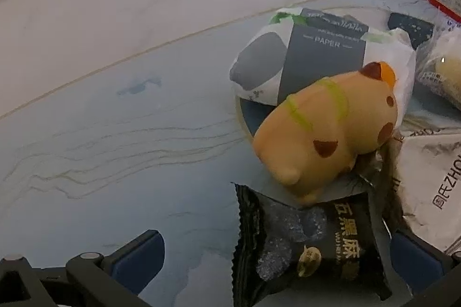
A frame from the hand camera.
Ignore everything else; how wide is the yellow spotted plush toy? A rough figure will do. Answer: 4 cm
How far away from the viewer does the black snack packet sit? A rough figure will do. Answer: 14 cm
